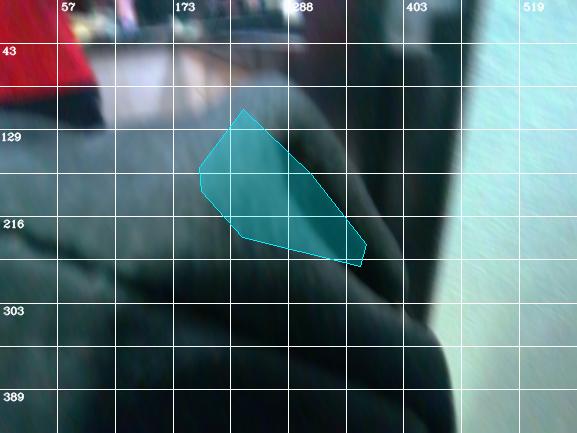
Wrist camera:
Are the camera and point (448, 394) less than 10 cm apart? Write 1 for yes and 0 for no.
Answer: 1
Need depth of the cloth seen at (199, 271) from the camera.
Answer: The camera's distance to the cloth seen at (199, 271) comes out to 5.9 cm.
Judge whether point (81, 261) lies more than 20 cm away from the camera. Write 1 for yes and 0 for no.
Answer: 0
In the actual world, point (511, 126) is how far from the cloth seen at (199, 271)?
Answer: The cloth seen at (199, 271) lies at a distance from point (511, 126) of about 18.6 cm.
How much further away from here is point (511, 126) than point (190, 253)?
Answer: The depth gap between point (190, 253) and the farther point (511, 126) is 12.6 cm.
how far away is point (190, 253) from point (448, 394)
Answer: The 3D distance between point (448, 394) and point (190, 253) comes to 6.4 cm.
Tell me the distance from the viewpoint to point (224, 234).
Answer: Relative to the camera, point (224, 234) sits at a depth of 6.1 cm.
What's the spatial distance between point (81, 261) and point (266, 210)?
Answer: Point (81, 261) and point (266, 210) are 3.2 cm apart.
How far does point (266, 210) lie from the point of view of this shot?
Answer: Point (266, 210) is at a depth of 6.5 cm.
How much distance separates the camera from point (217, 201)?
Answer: Seen from the camera, point (217, 201) lies at a depth of 6.1 cm.
